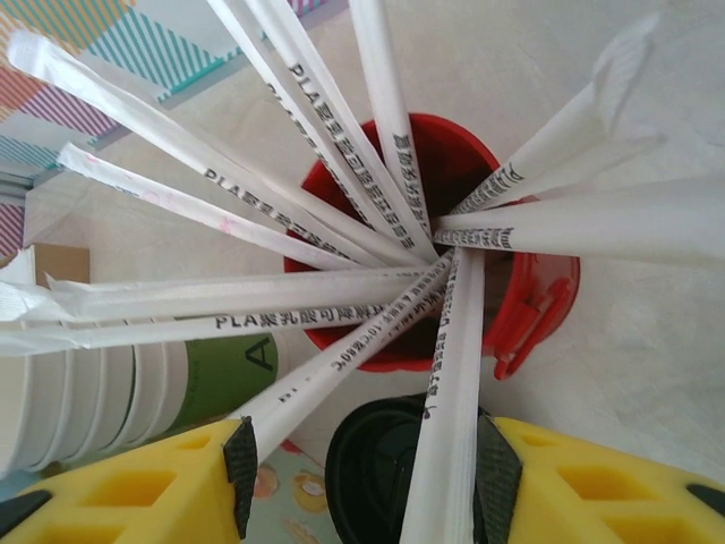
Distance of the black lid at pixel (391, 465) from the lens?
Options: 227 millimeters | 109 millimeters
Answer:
227 millimeters
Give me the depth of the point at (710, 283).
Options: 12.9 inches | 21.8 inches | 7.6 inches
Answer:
7.6 inches
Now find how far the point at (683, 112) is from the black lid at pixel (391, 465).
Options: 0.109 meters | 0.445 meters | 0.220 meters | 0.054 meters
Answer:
0.220 meters
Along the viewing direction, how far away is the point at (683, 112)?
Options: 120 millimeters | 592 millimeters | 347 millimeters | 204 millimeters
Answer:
204 millimeters
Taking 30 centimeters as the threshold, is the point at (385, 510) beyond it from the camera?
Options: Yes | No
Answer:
No
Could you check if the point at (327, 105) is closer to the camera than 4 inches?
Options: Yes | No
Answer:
No
